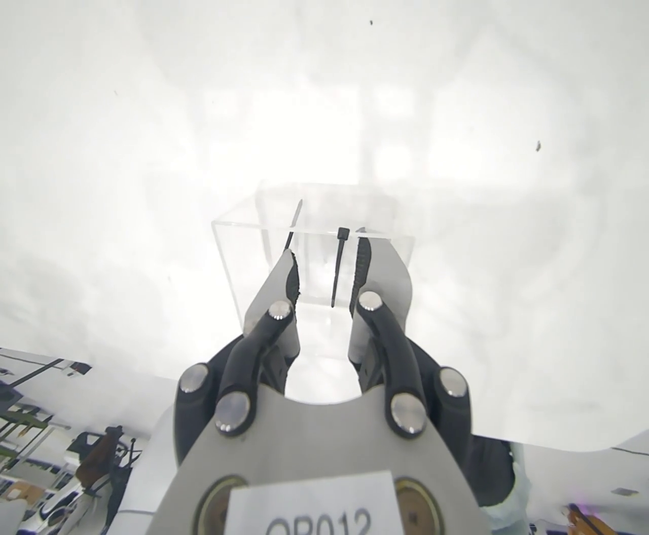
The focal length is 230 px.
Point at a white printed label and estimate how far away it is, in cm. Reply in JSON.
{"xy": [359, 504], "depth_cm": 4.4}
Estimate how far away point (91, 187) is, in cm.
15.5
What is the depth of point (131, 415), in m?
2.585
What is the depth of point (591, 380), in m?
0.186
